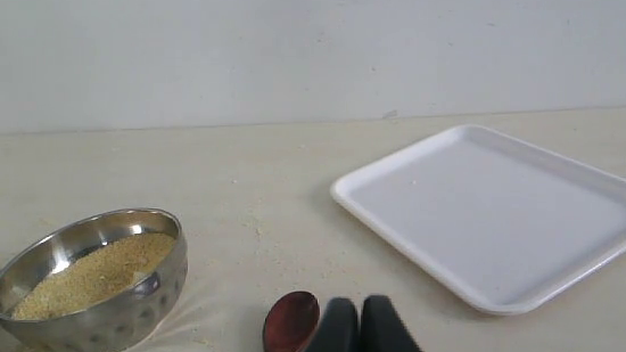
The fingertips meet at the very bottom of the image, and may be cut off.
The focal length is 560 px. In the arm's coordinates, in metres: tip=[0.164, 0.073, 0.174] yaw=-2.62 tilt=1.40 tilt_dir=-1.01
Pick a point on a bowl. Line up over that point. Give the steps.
Bowl: pixel (97, 330)
Where the gripper would land: below the image
Offset right in the image ≈ -0.207 m
Offset up in the image ≈ 0.190 m
Image right, in the arm's axes = (cos(yaw), sin(yaw)) = (cos(-2.62), sin(-2.62)) = (-0.867, -0.498)
Image up, in the arm's axes = (-sin(yaw), cos(yaw)) = (0.498, -0.867)
Move = offset right × image right + offset up × image up = -0.207 × (-0.867, -0.498) + 0.190 × (0.498, -0.867) = (0.274, -0.062) m
New position = tip + move = (0.164, 0.073) + (0.274, -0.062) = (0.438, 0.011) m
Distance to move = √(0.274² + (-0.062)²) = 0.281 m
Lined up before the move (within 0.02 m)? 0.281 ≥ 0.02, so no
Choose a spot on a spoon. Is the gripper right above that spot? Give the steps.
Spoon: pixel (291, 319)
Where the gripper would land: below the image
Offset right in the image ≈ -0.085 m
Offset up in the image ≈ 0.213 m
Image right, in the arm's axes = (cos(yaw), sin(yaw)) = (cos(-2.62), sin(-2.62)) = (-0.867, -0.498)
Image up, in the arm's axes = (-sin(yaw), cos(yaw)) = (0.498, -0.867)
Move = offset right × image right + offset up × image up = -0.085 × (-0.867, -0.498) + 0.213 × (0.498, -0.867) = (0.180, -0.142) m
New position = tip + move = (0.164, 0.073) + (0.180, -0.142) = (0.344, -0.069) m
Distance to move = √(0.180² + (-0.142)²) = 0.229 m
Lined up (within 0.02 m)? 0.229 ≥ 0.02, so no
